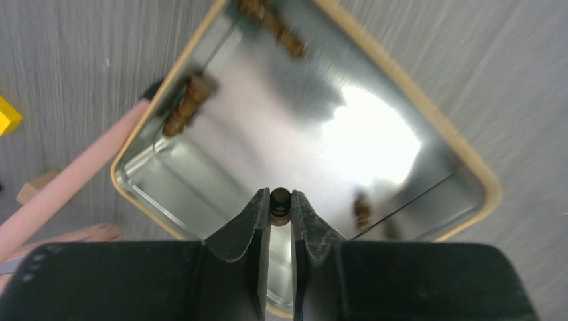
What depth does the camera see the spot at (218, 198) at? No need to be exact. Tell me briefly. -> Somewhere near 10 in.
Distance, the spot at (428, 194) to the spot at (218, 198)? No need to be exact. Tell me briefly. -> Approximately 7 in.
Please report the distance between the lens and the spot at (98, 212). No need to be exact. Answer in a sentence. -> It's roughly 12 in from the lens.
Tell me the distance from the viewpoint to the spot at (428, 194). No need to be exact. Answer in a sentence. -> I'd say 8 in.
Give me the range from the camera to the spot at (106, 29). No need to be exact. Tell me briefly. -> Close to 8 in.
